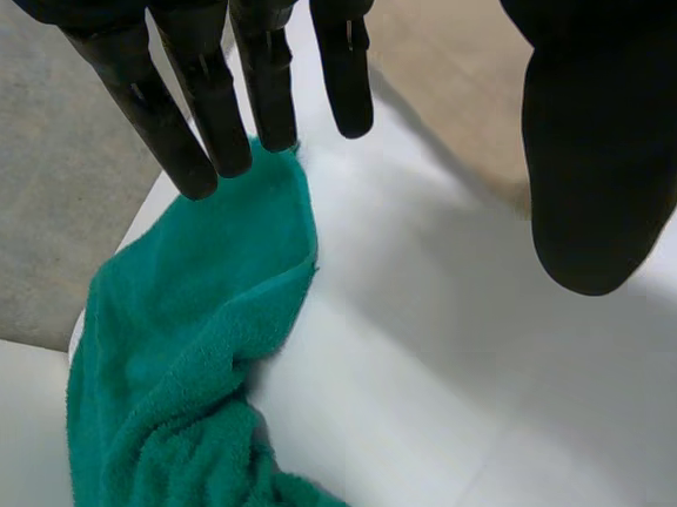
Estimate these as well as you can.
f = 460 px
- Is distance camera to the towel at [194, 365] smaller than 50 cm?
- yes
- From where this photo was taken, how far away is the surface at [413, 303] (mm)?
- Somewhere near 257 mm.
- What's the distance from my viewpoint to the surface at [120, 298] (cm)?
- I'd say 42.3 cm.
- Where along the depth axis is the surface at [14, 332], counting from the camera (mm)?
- The camera is 618 mm from the surface at [14, 332].
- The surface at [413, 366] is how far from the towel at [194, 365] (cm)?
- Around 12.7 cm, point to point.
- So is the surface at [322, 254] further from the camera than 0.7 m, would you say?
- no
